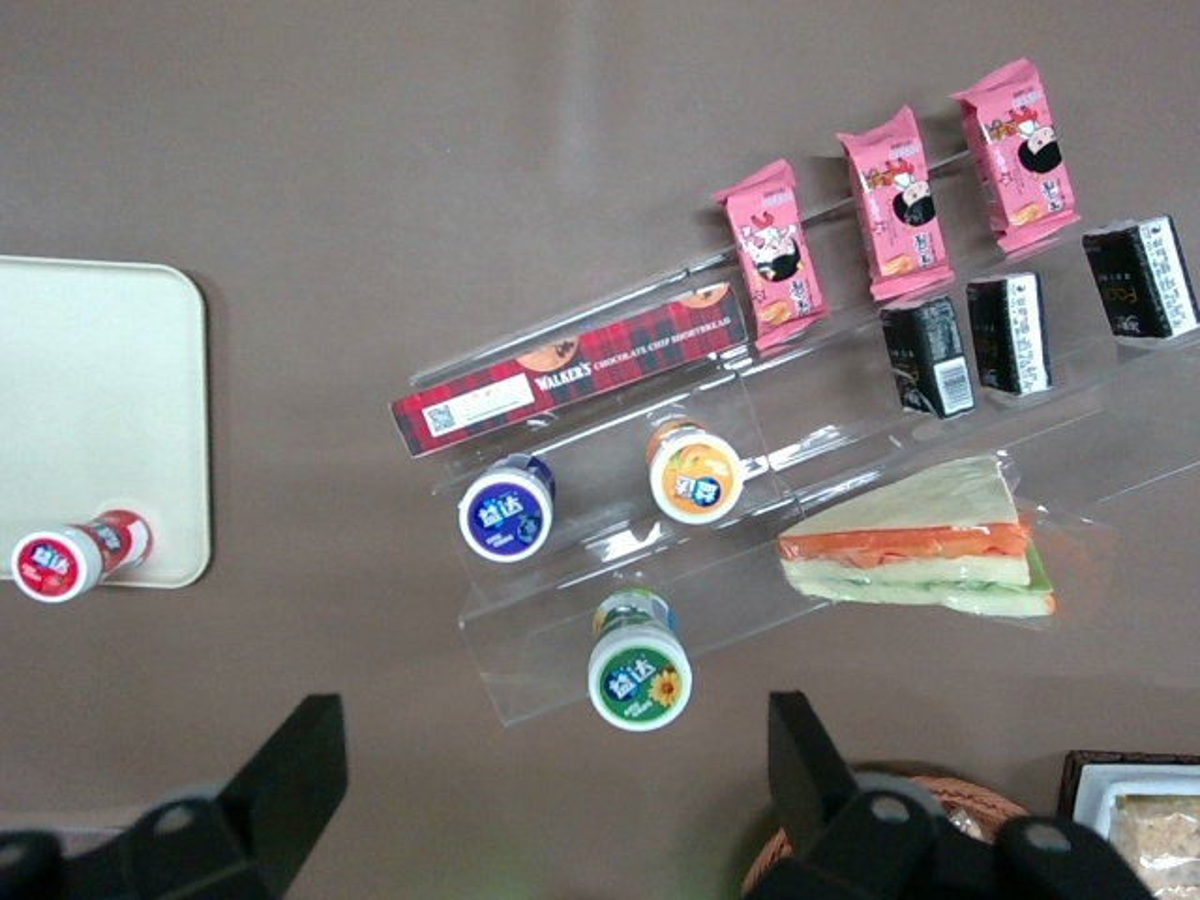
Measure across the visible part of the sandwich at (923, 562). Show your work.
Actual size: about 12.1 cm
Edges: (824, 597), (1030, 526)
Size in pixels = sqrt((1030 - 824)^2 + (597 - 526)^2) = 218 px
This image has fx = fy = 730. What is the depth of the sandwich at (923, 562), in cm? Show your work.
Distance = focal length * actual size / size in pixels = 730 * 12.1 / 218 = 40.5 cm
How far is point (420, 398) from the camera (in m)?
0.478
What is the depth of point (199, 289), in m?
0.577
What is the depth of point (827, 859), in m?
0.085
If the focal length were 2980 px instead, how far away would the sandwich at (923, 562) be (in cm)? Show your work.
Distance = focal length * actual size / size in pixels = 2980 * 12.1 / 218 = 165.4 cm
